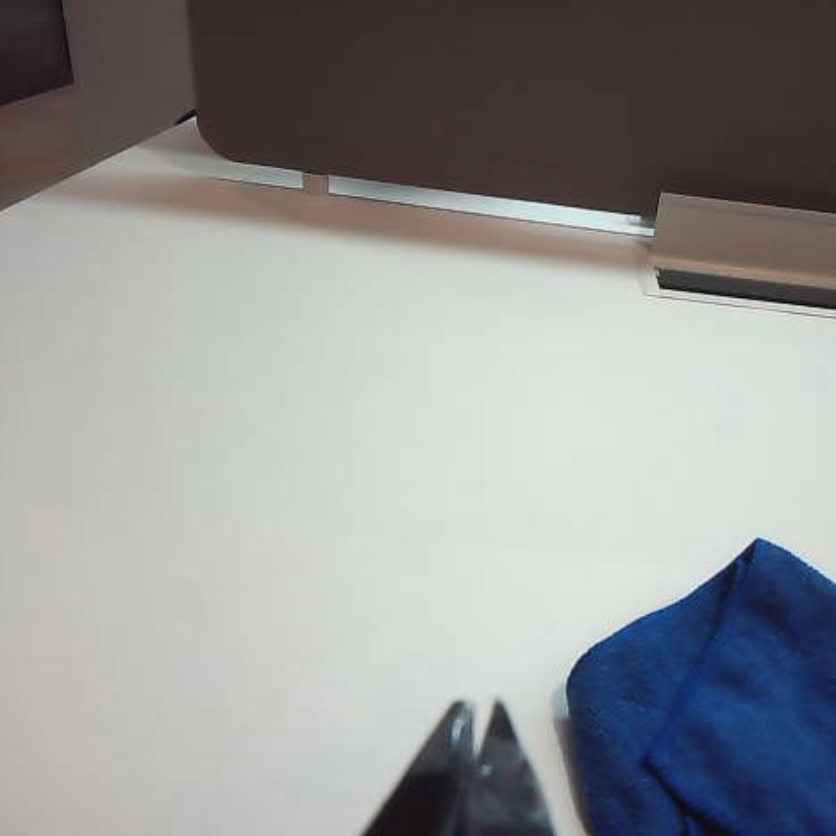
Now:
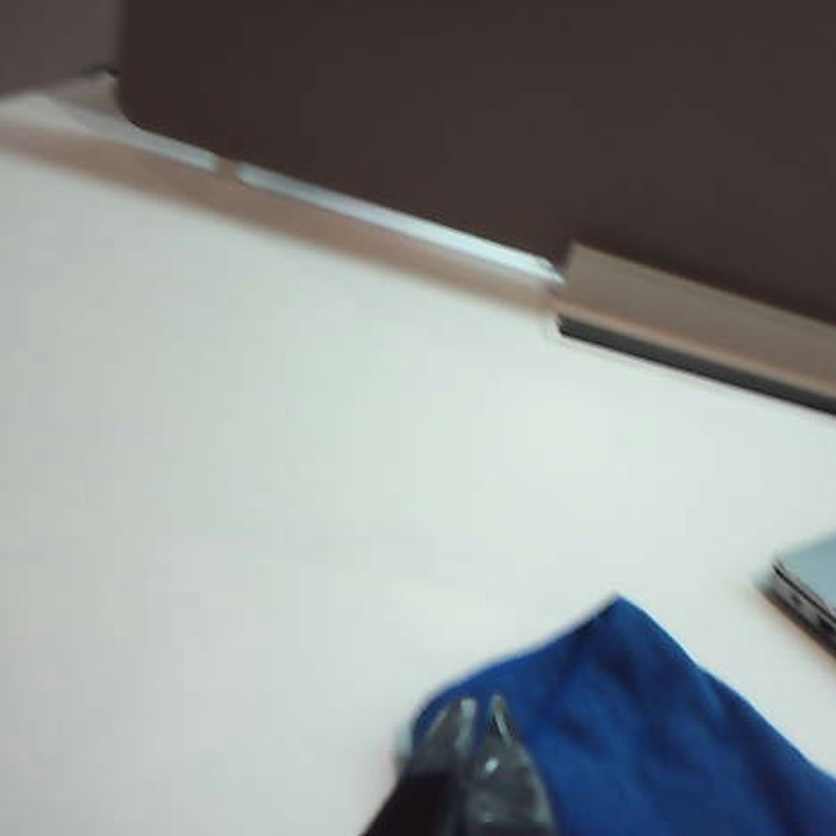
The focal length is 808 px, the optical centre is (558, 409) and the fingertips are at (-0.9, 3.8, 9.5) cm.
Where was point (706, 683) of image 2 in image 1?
out of view
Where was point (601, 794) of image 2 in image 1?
[771, 740]
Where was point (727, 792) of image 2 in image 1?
out of view
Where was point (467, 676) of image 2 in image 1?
[613, 634]
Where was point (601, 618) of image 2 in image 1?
[744, 564]
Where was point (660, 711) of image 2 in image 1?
[821, 652]
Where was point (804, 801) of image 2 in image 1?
out of view
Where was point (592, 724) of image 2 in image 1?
[750, 671]
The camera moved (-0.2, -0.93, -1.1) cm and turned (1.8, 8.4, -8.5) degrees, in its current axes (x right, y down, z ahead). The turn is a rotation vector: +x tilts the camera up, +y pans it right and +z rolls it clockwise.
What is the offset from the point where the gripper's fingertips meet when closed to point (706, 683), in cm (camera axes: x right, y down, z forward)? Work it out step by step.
Match in image 1: out of view, so can't triangulate
Depth ≈ 34.0 cm
Right of the camera = (x - centre x) × depth / focal length = (706 - 558) × 34.0 / 808 = 6.2 cm
Down from the camera = (y - centre y) × depth / focal length = (683 - 409) × 34.0 / 808 = 11.5 cm
From the fingertips = (right, down, depth) - fingertips = (6.2, 11.5, 34.0) - (-0.9, 3.8, 9.5) = (7.1, 7.7, 24.5) cm
Between the fingers? no
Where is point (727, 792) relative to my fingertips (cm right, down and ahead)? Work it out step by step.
Match in image 1: out of view, so can't triangulate
Depth ≈ 30.2 cm
Right of the camera = (x - centre x) × depth / focal length = (727 - 558) × 30.2 / 808 = 6.3 cm
Down from the camera = (y - centre y) × depth / focal length = (792 - 409) × 30.2 / 808 = 14.3 cm
From the fingertips = (right, down, depth) - fingertips = (6.3, 14.3, 30.2) - (-0.9, 3.8, 9.5) = (7.2, 10.5, 20.7) cm
Between the fingers? no
